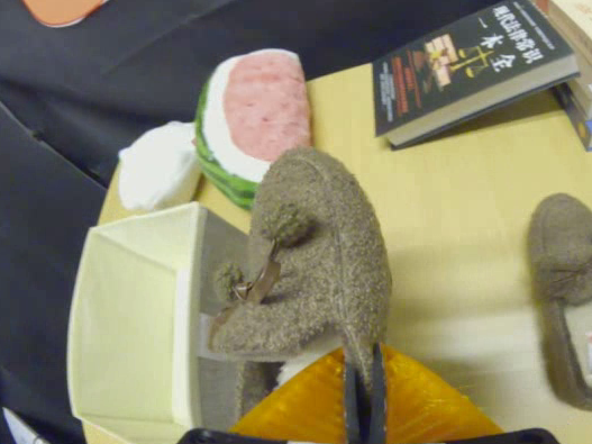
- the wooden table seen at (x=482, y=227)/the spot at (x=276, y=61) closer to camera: wooden table seen at (x=482, y=227)
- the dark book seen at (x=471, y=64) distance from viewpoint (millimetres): 362
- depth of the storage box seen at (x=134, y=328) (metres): 0.433
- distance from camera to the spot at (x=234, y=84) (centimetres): 45.9
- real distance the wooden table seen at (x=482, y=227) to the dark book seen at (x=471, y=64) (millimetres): 230
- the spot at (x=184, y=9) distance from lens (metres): 0.566
